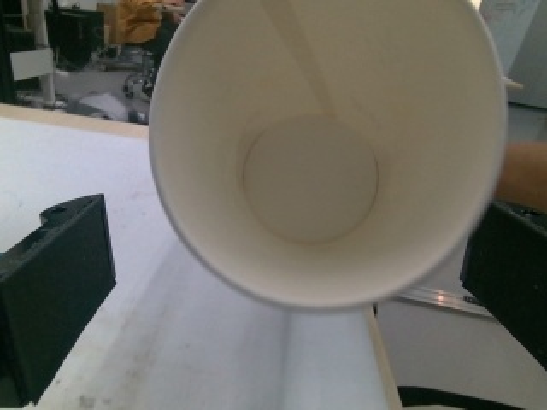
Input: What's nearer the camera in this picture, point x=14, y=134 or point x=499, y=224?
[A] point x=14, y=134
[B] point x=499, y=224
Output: [B]
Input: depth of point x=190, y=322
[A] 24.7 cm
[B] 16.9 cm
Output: [A]
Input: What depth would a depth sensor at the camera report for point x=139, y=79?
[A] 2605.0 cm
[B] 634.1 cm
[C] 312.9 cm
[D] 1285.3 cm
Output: [C]
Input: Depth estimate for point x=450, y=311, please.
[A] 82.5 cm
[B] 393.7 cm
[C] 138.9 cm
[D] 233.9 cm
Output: [C]
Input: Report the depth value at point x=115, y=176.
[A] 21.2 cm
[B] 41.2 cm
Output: [B]
